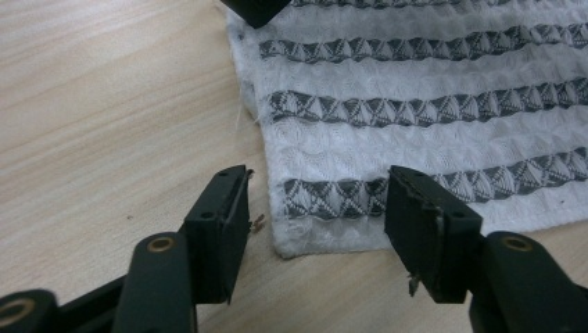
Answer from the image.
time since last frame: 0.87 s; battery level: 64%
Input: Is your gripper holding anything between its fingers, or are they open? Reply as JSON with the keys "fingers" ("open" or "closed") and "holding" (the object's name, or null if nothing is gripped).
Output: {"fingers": "open", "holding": null}
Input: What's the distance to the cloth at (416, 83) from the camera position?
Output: 0.134 meters
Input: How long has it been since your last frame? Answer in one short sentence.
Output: It has been 0.87 s since my last frame.
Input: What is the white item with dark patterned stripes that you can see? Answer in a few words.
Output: A folded cloth or towel
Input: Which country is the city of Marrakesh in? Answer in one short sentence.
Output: Marrakesh is in Morocco.
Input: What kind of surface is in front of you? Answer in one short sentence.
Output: It is a light-coloured surface with a wood grain.
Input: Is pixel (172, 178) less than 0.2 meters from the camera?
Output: yep
